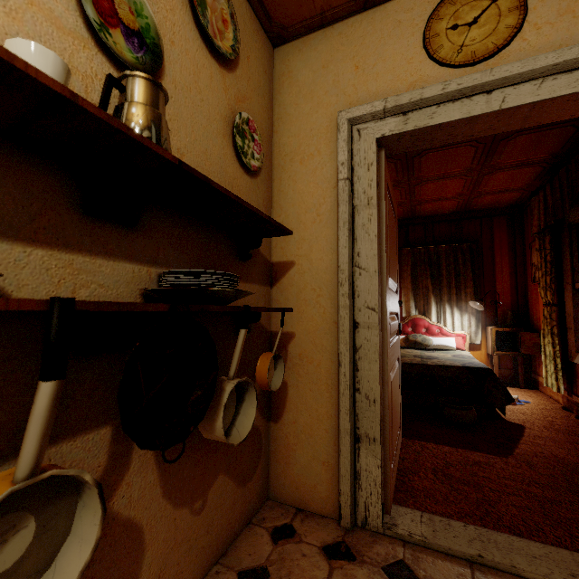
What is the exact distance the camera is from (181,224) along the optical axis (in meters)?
1.17

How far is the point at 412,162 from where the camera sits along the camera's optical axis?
3.47 m

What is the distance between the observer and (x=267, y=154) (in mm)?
1854

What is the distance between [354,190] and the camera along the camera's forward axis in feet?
5.49

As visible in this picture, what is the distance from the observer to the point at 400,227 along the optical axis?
5.60 m

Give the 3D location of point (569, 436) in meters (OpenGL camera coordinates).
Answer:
(2.59, -1.36, -2.68)

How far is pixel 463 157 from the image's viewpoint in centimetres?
336

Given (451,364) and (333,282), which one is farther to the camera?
(451,364)

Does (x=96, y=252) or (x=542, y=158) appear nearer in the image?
(x=96, y=252)

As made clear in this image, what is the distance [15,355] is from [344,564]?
153 centimetres

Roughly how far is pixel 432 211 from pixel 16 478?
5.79 metres

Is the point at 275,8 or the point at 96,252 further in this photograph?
the point at 275,8

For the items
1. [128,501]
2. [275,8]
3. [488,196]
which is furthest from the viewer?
[488,196]

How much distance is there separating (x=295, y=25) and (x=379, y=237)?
145 cm

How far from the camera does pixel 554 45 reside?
1.34 meters

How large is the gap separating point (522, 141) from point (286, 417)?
3.61m

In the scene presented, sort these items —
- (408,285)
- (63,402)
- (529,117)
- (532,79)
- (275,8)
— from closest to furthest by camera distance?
(63,402) → (532,79) → (529,117) → (275,8) → (408,285)

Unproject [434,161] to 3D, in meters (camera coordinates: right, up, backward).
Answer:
(1.73, 1.52, -3.44)

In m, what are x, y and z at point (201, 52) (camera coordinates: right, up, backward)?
(-0.40, 1.07, -1.30)

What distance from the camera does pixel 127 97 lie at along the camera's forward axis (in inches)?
31.2

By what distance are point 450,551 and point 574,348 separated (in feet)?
10.2

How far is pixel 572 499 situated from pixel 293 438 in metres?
1.75

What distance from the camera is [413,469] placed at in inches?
82.7
